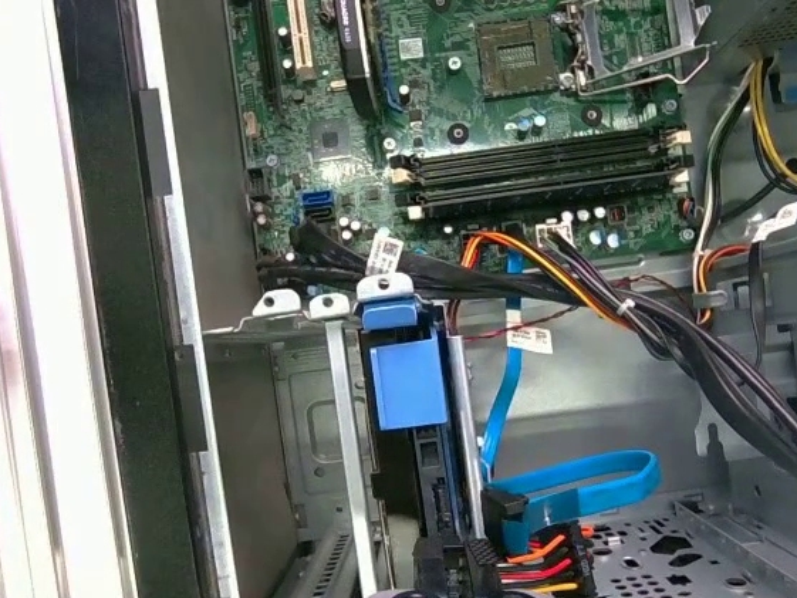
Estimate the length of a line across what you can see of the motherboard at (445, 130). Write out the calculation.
Real span ≈ 24.3 cm
Edges: (242, 130), (686, 130)
Span in pixels = 686 − 242 = 444 px
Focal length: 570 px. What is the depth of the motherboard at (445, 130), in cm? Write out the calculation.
Depth = focal length × real span / span in pixels = 570 × 24.3 / 444 = 31.2 cm
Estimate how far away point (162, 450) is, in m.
0.16
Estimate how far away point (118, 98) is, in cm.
15.9
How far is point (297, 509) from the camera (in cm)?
32.8
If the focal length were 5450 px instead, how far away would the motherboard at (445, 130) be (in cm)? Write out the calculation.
Depth = focal length × real span / span in pixels = 5450 × 24.3 / 444 = 298.3 cm
